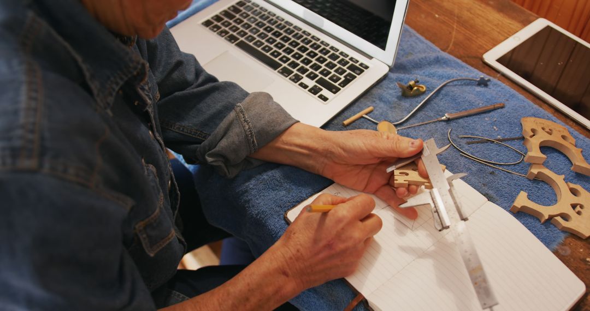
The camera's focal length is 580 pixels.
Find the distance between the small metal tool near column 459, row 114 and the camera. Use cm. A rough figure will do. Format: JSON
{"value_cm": 88}
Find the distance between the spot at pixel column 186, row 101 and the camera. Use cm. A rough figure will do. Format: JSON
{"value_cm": 85}
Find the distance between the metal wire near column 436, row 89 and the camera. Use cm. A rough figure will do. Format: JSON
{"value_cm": 91}
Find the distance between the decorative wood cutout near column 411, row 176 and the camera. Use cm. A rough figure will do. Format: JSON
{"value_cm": 77}
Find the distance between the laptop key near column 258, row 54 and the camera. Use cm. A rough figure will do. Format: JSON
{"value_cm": 97}
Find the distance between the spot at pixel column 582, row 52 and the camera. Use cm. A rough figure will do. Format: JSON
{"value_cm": 96}
